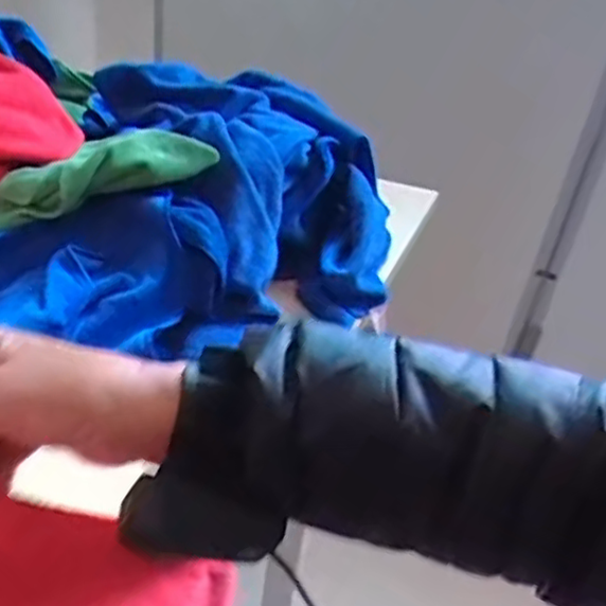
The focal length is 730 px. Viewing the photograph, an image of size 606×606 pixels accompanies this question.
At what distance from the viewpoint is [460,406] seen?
0.32 m

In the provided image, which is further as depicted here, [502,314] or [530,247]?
[502,314]

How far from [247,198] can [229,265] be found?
0.08 meters

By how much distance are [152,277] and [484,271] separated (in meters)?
0.30

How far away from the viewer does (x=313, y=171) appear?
0.81m

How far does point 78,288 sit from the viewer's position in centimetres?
62.1

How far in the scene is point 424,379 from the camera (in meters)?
0.32

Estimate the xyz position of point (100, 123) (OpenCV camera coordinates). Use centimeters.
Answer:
(-26.1, -22.9, 94.4)

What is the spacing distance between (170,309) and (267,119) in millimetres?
323

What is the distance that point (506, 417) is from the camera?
319 millimetres

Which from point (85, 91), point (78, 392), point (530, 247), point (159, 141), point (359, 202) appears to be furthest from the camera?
point (85, 91)

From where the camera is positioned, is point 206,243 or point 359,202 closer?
point 206,243

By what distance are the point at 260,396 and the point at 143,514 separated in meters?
0.07

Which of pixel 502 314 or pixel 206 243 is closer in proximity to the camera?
pixel 206 243

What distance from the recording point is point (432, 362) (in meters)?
0.33

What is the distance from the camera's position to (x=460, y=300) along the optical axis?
0.77 m

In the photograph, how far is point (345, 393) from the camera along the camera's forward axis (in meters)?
0.31

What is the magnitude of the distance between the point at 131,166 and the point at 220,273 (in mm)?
125

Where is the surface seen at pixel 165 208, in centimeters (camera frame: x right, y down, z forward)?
(-12.5, -8.5, 66.6)

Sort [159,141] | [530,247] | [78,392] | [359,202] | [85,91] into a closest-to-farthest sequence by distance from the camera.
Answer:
[78,392], [530,247], [159,141], [359,202], [85,91]

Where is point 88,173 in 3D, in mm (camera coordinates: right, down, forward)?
(-188, -113, 640)

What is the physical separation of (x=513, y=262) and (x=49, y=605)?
0.47 meters

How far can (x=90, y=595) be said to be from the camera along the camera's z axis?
40.2 centimetres
